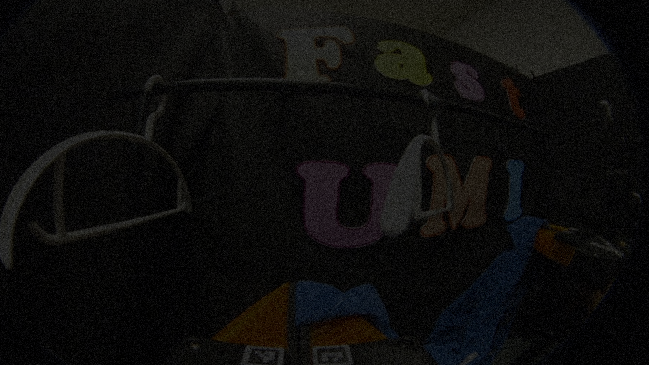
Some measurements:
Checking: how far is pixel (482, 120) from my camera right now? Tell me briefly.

From the lens, pixel (482, 120) is about 71.2cm away.

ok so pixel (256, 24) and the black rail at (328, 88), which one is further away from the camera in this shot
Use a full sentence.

In this photo, of pixel (256, 24) and the black rail at (328, 88), the more distant one is pixel (256, 24).

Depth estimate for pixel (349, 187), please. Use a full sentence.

Seen from the camera, pixel (349, 187) lies at a depth of 66.9cm.

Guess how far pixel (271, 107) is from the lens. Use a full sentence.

By my estimate, pixel (271, 107) is 65.7cm from the camera.

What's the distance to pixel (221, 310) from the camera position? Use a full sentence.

From where the picture was taken, pixel (221, 310) is about 54.5cm away.

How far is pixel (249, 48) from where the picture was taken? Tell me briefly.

The distance between the lens and pixel (249, 48) is 64.8cm.

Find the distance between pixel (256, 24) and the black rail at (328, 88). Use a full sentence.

The straight-line distance between pixel (256, 24) and the black rail at (328, 88) is 72.7cm.

